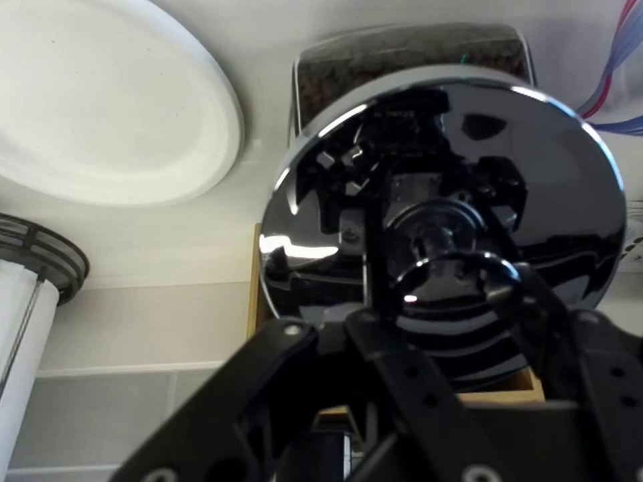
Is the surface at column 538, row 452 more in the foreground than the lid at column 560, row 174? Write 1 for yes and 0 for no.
1
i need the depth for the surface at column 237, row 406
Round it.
It's 9 centimetres away.
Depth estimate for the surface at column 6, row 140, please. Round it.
I'd say 41 centimetres.
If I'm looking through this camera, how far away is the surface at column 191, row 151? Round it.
It's roughly 42 centimetres from the lens.
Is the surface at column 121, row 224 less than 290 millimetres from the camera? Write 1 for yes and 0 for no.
0
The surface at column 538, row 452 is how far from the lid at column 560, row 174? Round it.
About 12 centimetres apart.
